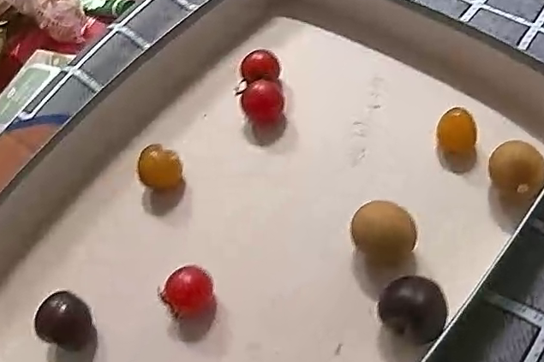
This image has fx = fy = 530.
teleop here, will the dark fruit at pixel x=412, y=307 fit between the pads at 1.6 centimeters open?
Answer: Nope
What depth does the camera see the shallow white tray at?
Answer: Around 21.3 centimeters
